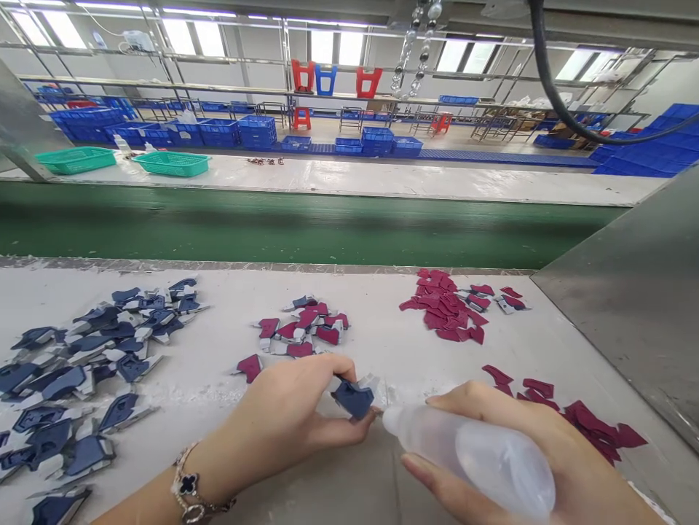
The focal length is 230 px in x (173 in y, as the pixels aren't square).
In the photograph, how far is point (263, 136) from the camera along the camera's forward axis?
9.559 feet

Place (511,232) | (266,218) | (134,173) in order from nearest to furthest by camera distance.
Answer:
1. (266,218)
2. (511,232)
3. (134,173)

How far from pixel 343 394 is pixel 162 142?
471.3 centimetres

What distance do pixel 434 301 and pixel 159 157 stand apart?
3.637ft

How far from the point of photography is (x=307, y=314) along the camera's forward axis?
13.22 inches

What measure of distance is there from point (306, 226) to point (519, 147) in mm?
7275

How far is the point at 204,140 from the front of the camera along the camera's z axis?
312.2cm

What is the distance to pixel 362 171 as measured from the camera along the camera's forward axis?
949 millimetres

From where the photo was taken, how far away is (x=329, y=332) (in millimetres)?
328

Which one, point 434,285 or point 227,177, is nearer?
point 434,285

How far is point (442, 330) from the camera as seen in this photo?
1.225 ft

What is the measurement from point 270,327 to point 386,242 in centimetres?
35.6

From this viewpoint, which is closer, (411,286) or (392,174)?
(411,286)

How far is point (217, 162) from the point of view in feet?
2.92

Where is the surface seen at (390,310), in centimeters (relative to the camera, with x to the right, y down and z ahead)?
(6.7, 10.7, 39.1)

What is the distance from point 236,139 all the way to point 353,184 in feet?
11.50

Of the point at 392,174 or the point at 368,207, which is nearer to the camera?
the point at 368,207

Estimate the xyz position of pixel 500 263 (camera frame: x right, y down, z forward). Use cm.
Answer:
(34.4, 0.3, 54.9)

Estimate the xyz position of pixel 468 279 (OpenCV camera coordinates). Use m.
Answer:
(0.232, 0.044, 0.470)

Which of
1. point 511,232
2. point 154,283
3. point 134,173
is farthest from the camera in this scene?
point 134,173

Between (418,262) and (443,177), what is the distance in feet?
2.29

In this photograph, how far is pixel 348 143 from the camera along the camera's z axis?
3.48 m

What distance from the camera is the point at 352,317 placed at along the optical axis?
37.1 cm
